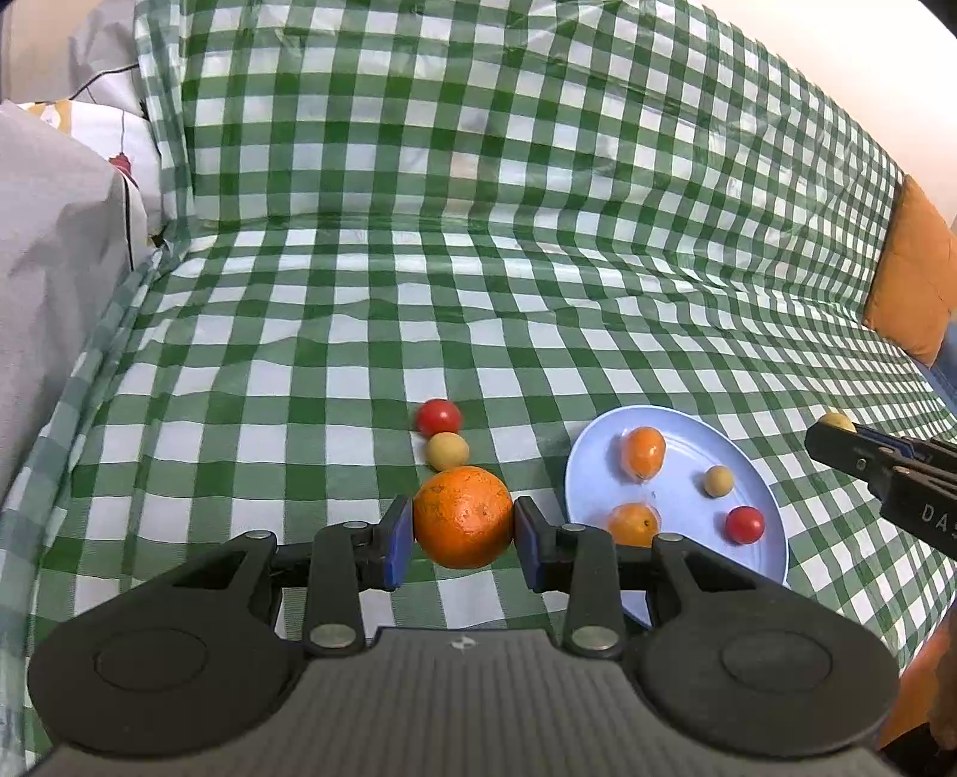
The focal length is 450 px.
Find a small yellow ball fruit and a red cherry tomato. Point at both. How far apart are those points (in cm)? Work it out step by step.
Small yellow ball fruit: pixel (447, 450), depth: about 29.9 cm
Red cherry tomato: pixel (438, 417), depth: about 31.5 cm
Offset across the image: about 2.3 cm
Depth offset = 31.5 - 29.9 = 1.6 cm
Straight-line distance = sqrt(offset across the image^2 + depth offset^2) = sqrt(2.3^2 + 1.6^2) = 2.8 cm
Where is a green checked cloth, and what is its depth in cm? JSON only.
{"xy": [335, 335], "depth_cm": 36.9}
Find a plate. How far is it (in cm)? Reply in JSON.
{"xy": [688, 479], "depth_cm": 33.6}
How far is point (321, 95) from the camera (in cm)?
39.0
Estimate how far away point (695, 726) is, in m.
0.038
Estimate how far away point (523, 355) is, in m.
0.403
